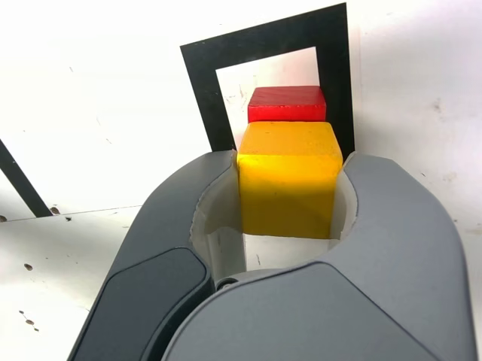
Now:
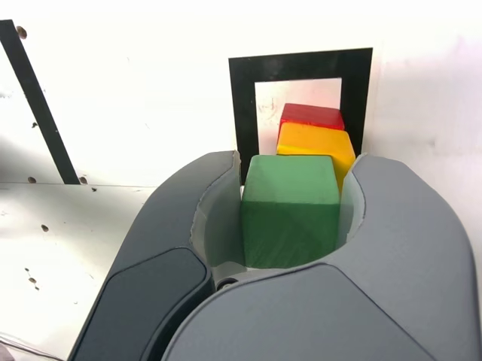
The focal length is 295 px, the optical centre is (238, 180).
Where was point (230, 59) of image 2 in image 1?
[182, 47]
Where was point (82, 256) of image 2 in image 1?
[73, 290]
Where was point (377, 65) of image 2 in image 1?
[355, 23]
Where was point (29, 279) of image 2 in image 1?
[26, 321]
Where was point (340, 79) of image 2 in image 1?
[313, 49]
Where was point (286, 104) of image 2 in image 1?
[256, 89]
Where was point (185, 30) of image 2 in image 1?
[124, 22]
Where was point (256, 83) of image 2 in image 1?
[217, 71]
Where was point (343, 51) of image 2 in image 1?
[311, 14]
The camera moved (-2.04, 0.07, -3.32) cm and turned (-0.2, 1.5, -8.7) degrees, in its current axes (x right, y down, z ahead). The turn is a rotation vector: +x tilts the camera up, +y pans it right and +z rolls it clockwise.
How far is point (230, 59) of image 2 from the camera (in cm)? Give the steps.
In image 1: (182, 47)
Lens distortion: small
With the camera's turn undone = (182, 47) rotated by (0.2, -1.5, 8.7) degrees = (195, 38)
Disparity in x = 195 - 230 = -35 px
Pixels from centre = 195 - 238 = -43 px
Depth = (focal length · move right - pixels from centre · move ahead) / disparity = (295 · (-2.04) - (-43) · (-3.32)) / (-35) = (-601.8 - 142.76) / (-35) = -744.56 / (-35) = 21.3 cm
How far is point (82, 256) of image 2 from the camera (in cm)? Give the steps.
In image 1: (73, 290)
Lens distortion: small
With the camera's turn undone = (73, 290) rotated by (0.2, -1.5, 8.7) degrees = (48, 263)
Disparity in x = 48 - 82 = -34 px
Pixels from centre = 48 - 238 = -190 px
Depth = (focal length · move right - pixels from centre · move ahead) / disparity = (295 · (-2.04) - (-190) · (-3.32)) / (-34) = (-601.8 - 630.8) / (-34) = -1232.6 / (-34) = 36.3 cm
